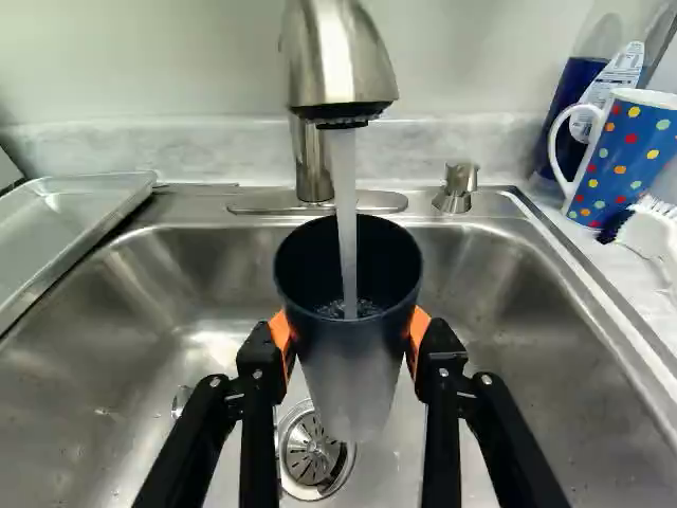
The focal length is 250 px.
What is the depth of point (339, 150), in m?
0.12
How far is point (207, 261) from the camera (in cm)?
37.3
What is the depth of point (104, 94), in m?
0.37
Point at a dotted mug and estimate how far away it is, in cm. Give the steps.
Position in the image: (633, 142)
Edge pixels: (612, 91), (612, 215)
Size in the image = 215 − 91 = 124 px
Actual size ≈ 13.5 cm
Depth = focal length × actual size ÷ size in the image = 250 × 13.5 ÷ 124 = 27.2 cm
